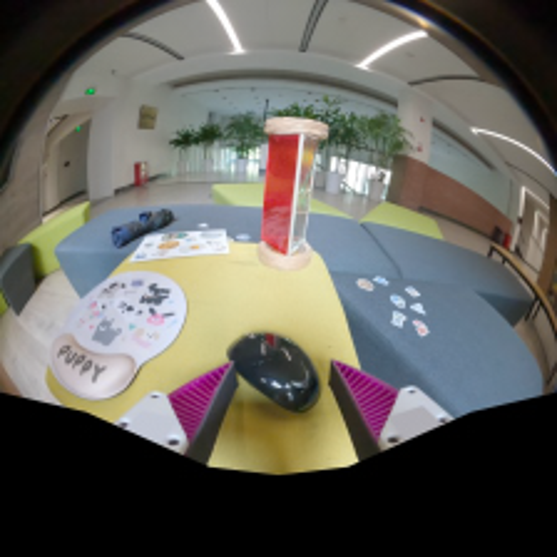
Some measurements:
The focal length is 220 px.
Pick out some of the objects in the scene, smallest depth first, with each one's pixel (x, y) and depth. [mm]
- red hourglass: [292, 140], 273 mm
- small white sticker: [421, 329], 335 mm
- small white sticker: [396, 317], 363 mm
- small white sticker: [399, 302], 401 mm
- white sticker sheet: [212, 242], 446 mm
- small white sticker: [364, 284], 448 mm
- green potted plant: [384, 135], 3095 mm
- green potted plant: [346, 138], 3176 mm
- red fire extinguisher box: [140, 167], 3806 mm
- green potted plant: [185, 138], 4847 mm
- green potted plant: [207, 135], 4924 mm
- green potted plant: [242, 133], 5019 mm

